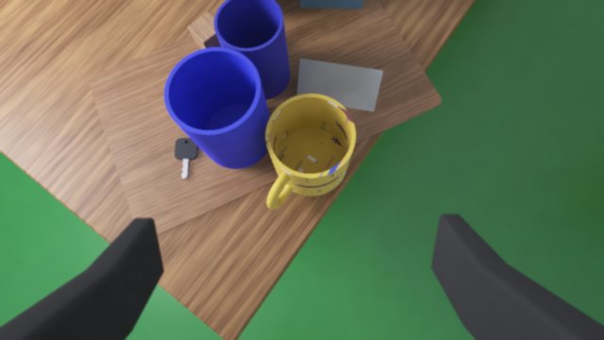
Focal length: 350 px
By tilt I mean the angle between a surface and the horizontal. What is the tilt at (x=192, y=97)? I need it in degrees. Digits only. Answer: 90
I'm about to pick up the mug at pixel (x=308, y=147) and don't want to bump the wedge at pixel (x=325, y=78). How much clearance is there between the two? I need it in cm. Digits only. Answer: 3.2
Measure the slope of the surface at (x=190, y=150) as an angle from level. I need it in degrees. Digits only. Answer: 0
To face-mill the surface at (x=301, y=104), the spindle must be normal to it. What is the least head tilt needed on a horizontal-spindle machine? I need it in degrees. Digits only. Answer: 0
